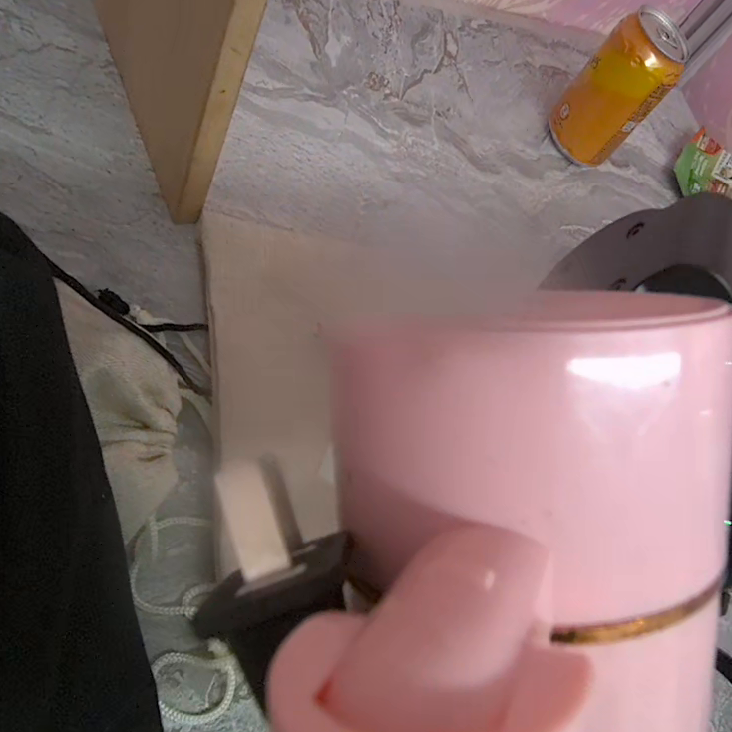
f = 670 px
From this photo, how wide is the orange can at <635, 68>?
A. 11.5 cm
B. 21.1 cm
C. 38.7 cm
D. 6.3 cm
D
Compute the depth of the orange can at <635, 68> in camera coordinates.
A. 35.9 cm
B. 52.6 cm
B
